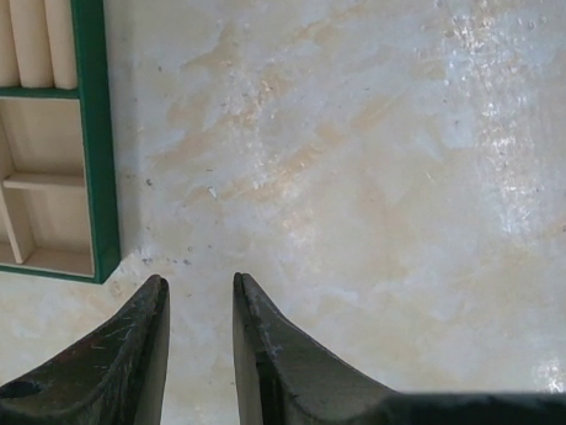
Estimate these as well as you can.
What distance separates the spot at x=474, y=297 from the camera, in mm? 247 mm
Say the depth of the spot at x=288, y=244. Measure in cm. 24.7 cm
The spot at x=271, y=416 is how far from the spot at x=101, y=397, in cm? 2.3 cm
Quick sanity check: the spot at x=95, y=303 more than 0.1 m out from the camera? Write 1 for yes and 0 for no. 1
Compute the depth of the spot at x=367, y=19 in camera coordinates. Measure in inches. 8.2 in
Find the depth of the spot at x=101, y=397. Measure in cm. 6.6 cm
